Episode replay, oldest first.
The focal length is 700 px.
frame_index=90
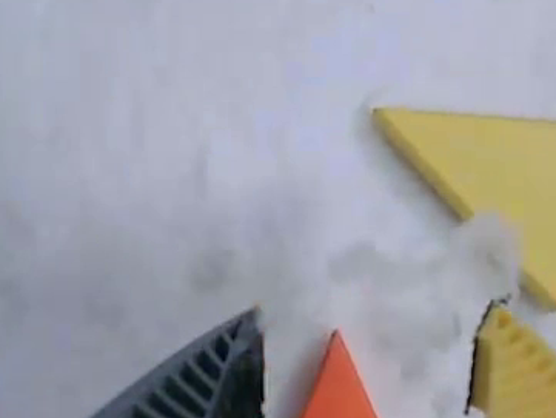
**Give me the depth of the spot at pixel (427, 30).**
17.3 centimetres

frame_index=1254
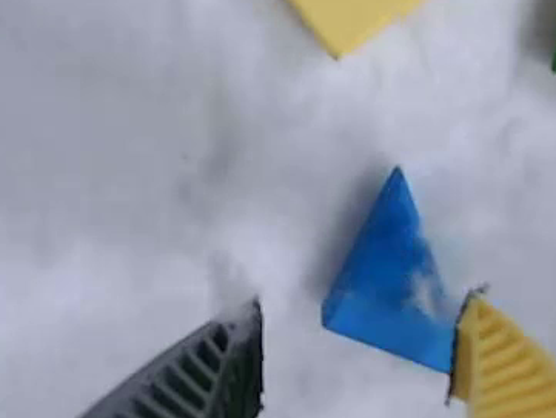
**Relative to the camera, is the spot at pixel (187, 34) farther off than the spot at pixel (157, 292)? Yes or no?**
no

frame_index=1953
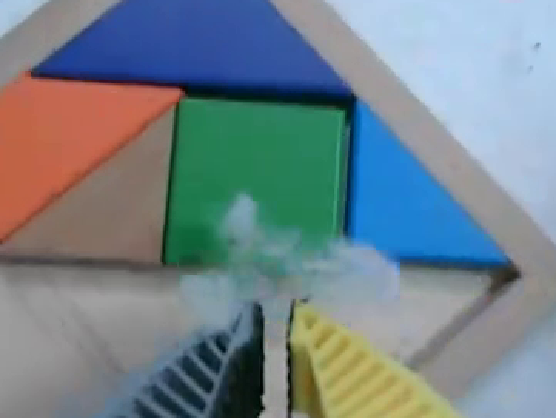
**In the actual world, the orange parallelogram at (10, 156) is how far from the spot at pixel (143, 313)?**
4.4 centimetres

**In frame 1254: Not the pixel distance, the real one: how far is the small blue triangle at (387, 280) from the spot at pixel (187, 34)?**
5.6 centimetres

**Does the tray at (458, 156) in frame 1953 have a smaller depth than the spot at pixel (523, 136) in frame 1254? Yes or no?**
no

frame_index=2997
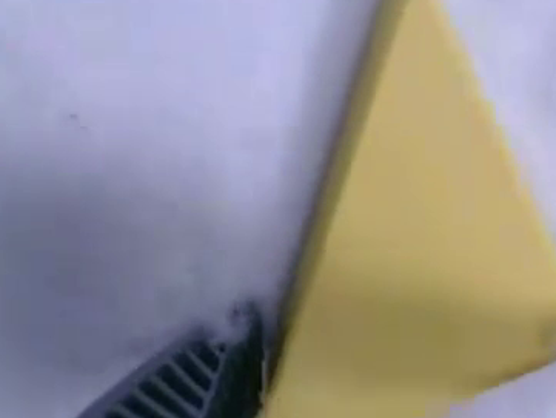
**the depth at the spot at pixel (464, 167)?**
10.9 centimetres

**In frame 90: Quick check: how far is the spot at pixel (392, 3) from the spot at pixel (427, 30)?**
1.1 centimetres

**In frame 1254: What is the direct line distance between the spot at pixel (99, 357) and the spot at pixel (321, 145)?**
6.1 centimetres

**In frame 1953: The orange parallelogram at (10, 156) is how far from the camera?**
15.1 centimetres

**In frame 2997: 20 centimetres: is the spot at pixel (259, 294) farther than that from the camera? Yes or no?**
no

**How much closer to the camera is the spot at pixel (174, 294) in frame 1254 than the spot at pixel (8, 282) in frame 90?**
3.1 centimetres

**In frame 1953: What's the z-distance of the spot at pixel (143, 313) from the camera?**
15.2 centimetres

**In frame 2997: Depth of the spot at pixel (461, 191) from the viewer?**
11.0 centimetres

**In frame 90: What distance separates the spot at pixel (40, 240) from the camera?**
16.6 centimetres

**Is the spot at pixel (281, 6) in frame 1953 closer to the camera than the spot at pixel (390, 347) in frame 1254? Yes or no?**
no

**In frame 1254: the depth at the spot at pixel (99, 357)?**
13.9 centimetres

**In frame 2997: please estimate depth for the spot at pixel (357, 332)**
12.0 centimetres

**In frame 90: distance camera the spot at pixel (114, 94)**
17.1 centimetres

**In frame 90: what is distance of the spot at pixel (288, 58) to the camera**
17.2 centimetres

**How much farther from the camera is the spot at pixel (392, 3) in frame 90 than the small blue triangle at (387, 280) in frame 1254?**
4.5 centimetres

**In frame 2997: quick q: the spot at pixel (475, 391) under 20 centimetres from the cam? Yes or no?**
yes

